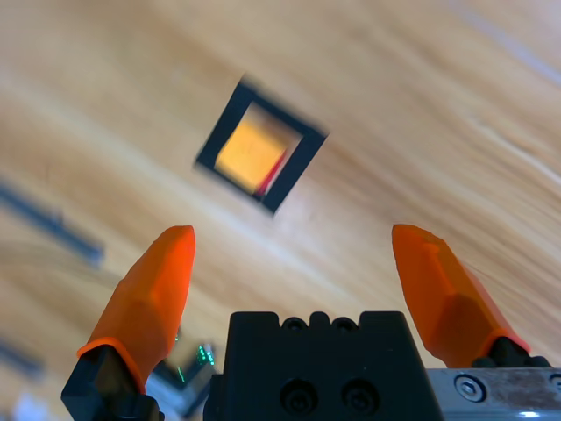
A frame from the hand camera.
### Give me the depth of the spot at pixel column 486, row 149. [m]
~0.331 metres

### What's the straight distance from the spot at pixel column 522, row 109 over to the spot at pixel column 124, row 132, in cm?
~39.5 centimetres

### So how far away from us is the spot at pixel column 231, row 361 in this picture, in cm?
~7.1 centimetres

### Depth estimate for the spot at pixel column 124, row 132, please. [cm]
~36.1 centimetres

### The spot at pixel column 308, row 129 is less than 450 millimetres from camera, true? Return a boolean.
true

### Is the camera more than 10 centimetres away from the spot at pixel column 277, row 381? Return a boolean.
false

